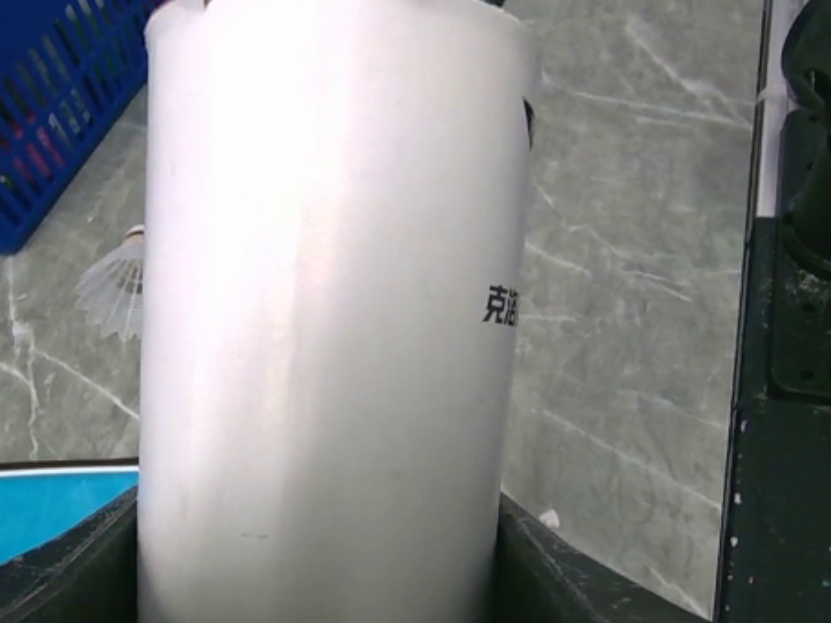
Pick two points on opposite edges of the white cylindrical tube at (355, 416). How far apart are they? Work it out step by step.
Actual span ~ 5.4 cm
Edges: (143, 412), (504, 419)
Span in the image = sqrt((504 - 143)**2 + (419 - 412)**2) = 361 px
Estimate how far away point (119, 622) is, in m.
0.11
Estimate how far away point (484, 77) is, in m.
0.10
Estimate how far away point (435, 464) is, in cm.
9.8
